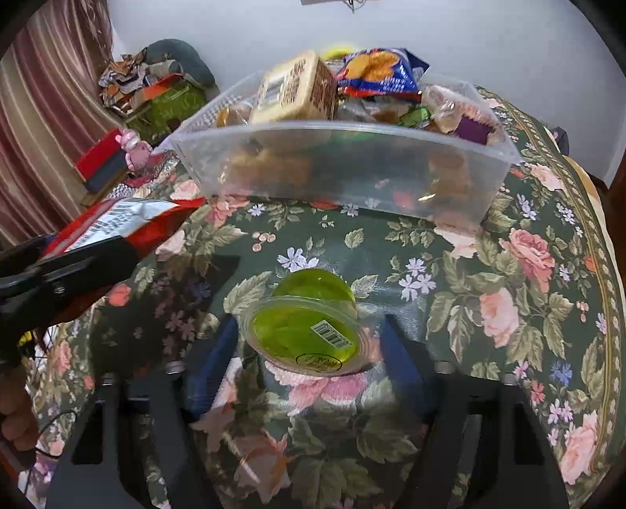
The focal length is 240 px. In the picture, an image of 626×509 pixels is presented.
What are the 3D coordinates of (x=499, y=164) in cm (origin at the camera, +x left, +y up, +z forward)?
(-10.7, 5.2, 10.3)

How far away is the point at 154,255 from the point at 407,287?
0.210 meters

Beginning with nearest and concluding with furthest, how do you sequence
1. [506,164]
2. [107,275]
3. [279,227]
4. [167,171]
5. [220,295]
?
[107,275], [506,164], [220,295], [279,227], [167,171]

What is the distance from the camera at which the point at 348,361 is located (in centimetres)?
10.2

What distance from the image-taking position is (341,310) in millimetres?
92

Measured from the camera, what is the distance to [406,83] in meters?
0.139

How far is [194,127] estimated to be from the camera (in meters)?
0.177

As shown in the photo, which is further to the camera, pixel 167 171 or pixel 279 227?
pixel 167 171

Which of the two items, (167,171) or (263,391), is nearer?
(263,391)

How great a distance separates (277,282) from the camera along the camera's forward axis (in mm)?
149

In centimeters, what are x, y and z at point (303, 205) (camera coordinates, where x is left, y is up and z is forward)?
(0.8, 3.9, 18.9)

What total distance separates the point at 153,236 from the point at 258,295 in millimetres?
72

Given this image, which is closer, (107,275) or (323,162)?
(107,275)

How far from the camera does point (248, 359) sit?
0.413ft

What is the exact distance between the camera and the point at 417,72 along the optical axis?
0.174 metres

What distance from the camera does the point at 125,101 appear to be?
103.0 centimetres

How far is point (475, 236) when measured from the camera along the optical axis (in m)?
0.148

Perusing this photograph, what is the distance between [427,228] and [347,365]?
11.0 cm

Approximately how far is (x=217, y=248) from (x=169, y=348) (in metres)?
0.083

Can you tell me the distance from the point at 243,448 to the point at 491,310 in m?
0.158

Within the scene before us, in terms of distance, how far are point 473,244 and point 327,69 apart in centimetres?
16.8

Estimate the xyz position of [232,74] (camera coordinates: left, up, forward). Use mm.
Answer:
(517, 1177, 1214)

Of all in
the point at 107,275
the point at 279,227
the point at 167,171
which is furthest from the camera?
the point at 167,171
